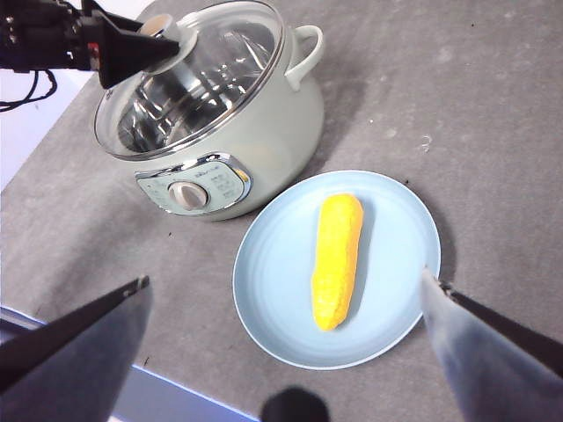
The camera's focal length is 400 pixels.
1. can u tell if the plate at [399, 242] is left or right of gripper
right
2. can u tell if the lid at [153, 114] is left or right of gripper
left
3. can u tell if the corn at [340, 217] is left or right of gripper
right
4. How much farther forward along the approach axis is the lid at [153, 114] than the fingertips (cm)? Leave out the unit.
39.9
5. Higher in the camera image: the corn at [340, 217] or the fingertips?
the corn at [340, 217]
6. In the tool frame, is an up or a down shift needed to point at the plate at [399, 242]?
down
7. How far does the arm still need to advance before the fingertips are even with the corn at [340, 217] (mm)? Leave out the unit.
223
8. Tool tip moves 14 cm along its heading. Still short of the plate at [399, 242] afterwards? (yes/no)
yes
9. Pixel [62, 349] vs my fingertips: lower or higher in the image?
lower
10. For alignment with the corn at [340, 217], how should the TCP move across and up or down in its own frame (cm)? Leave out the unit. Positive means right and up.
(4.9, -6.7)
